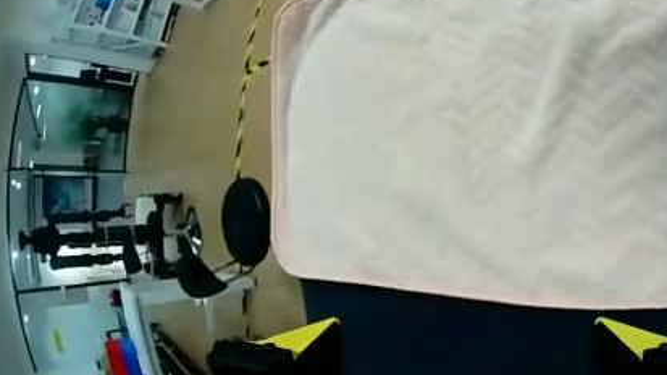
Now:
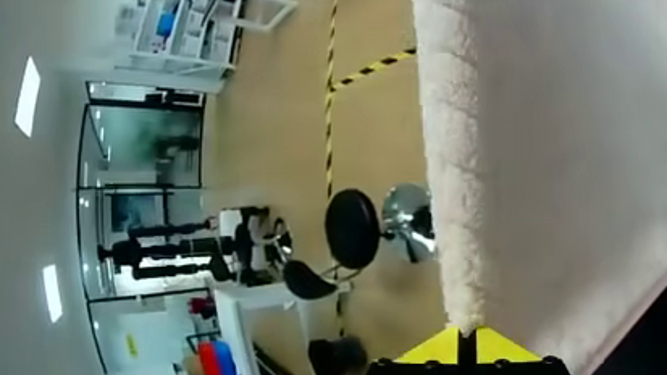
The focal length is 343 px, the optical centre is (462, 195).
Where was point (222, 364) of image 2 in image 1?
[128, 362]
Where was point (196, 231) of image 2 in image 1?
[111, 219]
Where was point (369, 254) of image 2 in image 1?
[261, 250]
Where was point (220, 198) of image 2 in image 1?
[141, 184]
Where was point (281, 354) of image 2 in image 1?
[197, 355]
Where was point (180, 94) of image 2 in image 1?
[113, 72]
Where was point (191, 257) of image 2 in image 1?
[106, 247]
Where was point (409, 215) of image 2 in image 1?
hidden
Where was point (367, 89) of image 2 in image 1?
hidden
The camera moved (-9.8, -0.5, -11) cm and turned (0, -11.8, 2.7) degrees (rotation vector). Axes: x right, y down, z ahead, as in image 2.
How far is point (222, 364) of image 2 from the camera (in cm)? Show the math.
Match in image 1: (128, 362)
Lens distortion: too large to triangulate
Estimated depth ≈ 124.7 cm
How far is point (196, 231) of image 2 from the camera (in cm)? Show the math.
Match in image 1: (111, 219)
Lens distortion: too large to triangulate
Estimated depth ≈ 210.3 cm
